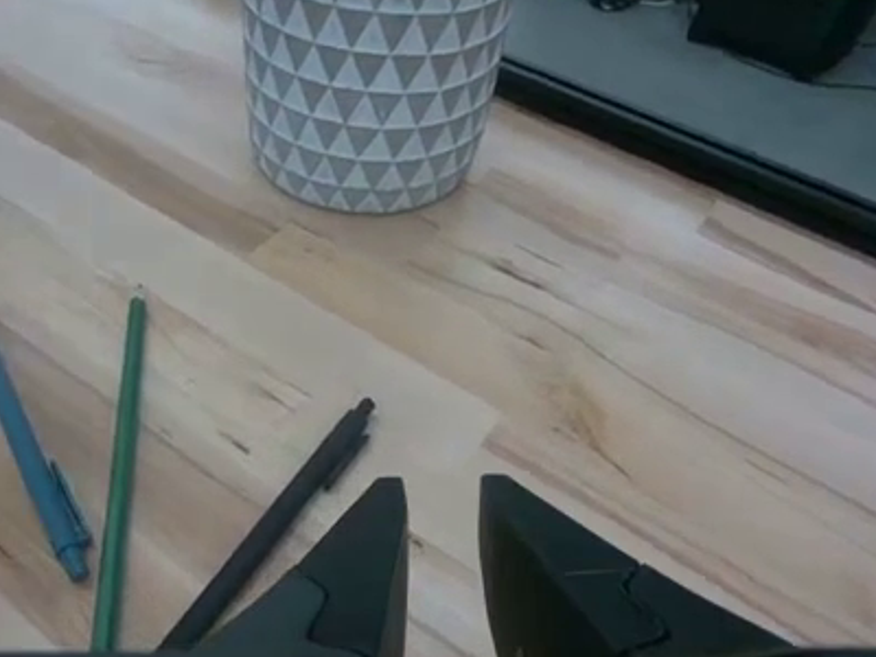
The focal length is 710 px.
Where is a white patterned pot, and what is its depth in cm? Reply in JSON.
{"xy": [369, 49], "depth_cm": 30.8}
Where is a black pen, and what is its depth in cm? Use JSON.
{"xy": [344, 441], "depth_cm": 28.0}
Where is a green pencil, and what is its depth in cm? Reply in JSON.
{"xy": [132, 377], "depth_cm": 29.7}
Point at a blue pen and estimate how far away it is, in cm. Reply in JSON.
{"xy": [49, 487], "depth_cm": 26.0}
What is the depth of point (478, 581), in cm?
25.5
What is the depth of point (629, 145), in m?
0.442
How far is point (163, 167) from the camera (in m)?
0.397
